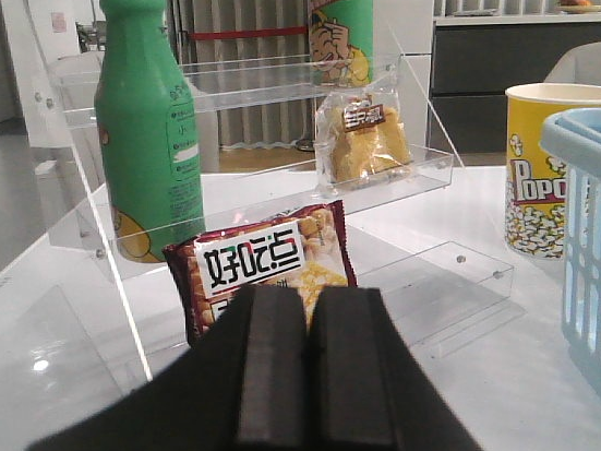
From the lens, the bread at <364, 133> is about 49.3cm away.
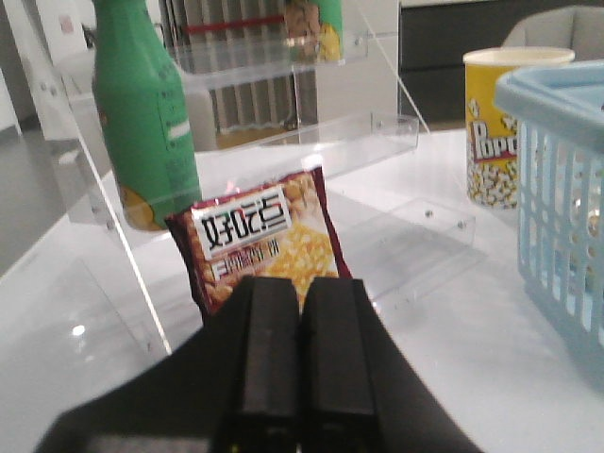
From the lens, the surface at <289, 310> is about 10.0cm away.
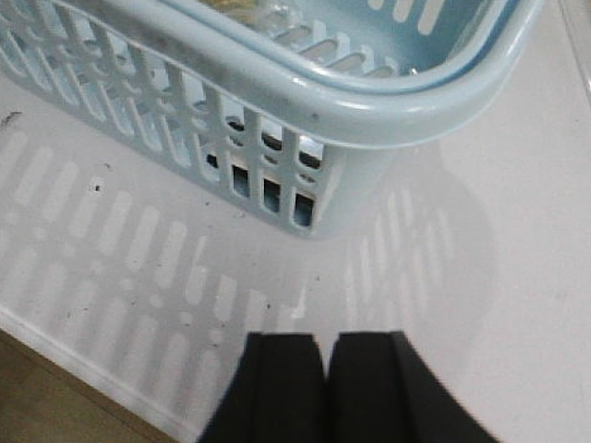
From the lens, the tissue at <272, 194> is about 34.0cm away.
